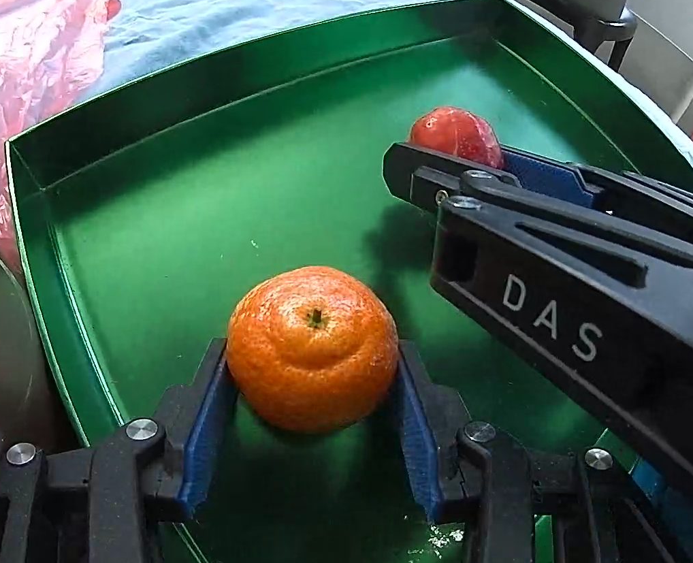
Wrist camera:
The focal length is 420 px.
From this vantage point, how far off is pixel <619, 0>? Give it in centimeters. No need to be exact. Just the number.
64
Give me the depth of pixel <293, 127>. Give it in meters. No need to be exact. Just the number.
0.18
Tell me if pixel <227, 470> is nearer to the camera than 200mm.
yes
